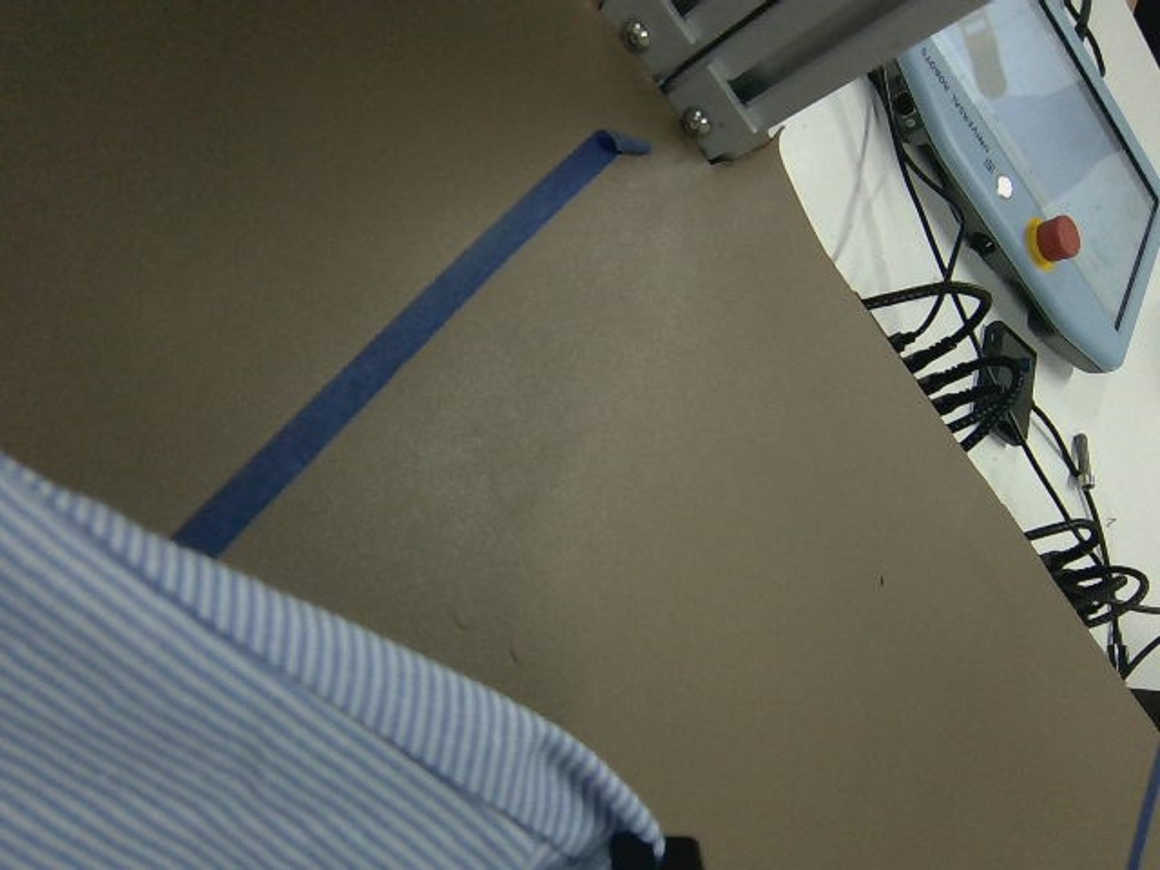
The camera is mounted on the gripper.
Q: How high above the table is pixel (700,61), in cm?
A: 2.4
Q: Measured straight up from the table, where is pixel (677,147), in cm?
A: 0.0
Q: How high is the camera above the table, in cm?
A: 19.9
